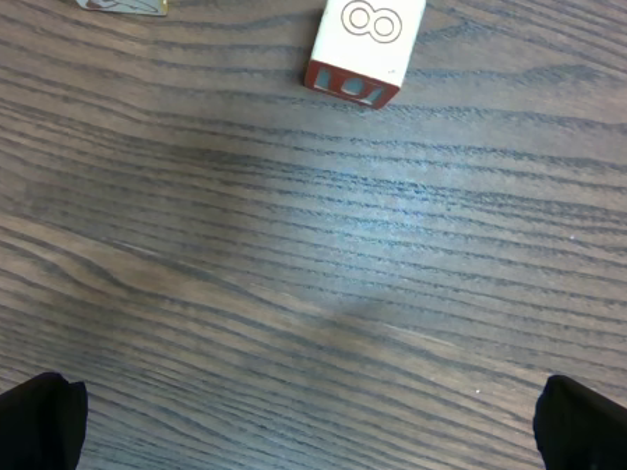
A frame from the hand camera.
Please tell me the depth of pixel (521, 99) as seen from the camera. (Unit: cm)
~18.0 cm.

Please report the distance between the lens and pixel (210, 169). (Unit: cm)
~16.9 cm.

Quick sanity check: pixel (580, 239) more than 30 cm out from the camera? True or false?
False.

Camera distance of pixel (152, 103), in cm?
~16.6 cm.

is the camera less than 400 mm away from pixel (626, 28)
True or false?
True.

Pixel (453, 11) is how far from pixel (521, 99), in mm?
~43 mm.

